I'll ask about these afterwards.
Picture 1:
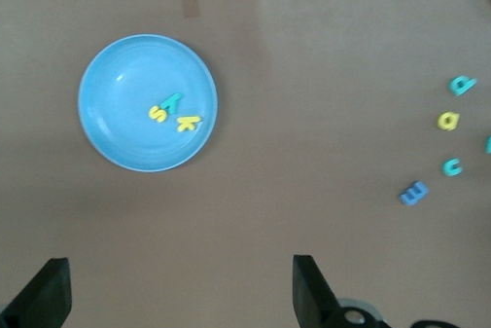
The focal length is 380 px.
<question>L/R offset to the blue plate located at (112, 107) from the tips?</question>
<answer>5.1 inches left</answer>
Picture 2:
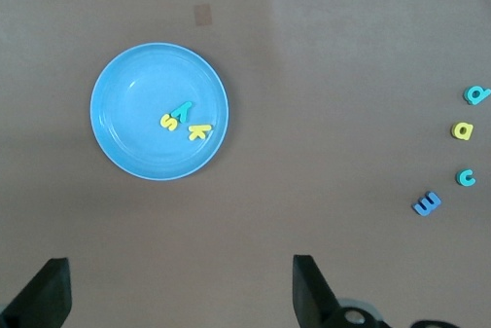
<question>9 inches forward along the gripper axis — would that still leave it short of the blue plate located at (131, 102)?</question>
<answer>yes</answer>
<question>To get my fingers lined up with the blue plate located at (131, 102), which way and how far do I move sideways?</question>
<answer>4.0 inches left</answer>
